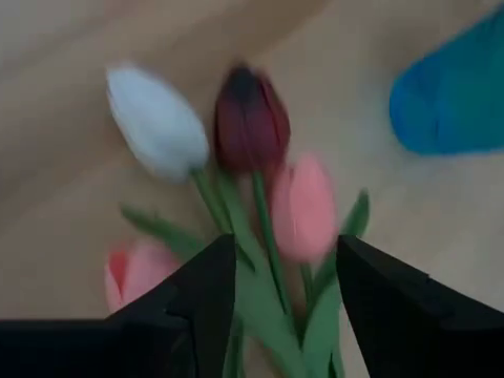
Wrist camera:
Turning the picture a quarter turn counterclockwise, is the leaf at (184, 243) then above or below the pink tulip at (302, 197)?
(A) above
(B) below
B
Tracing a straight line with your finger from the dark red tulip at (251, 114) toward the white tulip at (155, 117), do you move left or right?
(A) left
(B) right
A
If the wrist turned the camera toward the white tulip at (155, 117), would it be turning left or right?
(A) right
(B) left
B
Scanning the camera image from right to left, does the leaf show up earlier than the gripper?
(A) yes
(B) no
B
